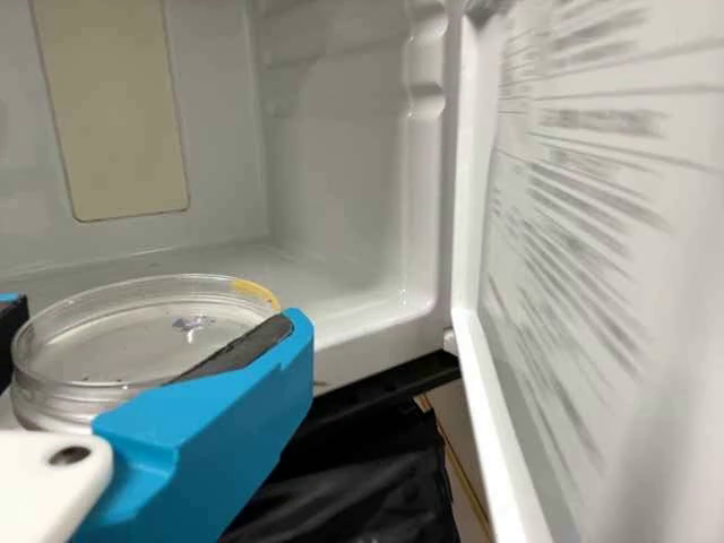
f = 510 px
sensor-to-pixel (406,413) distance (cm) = 35.7
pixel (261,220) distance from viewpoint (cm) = 51.6
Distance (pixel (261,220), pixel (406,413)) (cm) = 25.6
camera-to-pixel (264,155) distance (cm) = 49.3
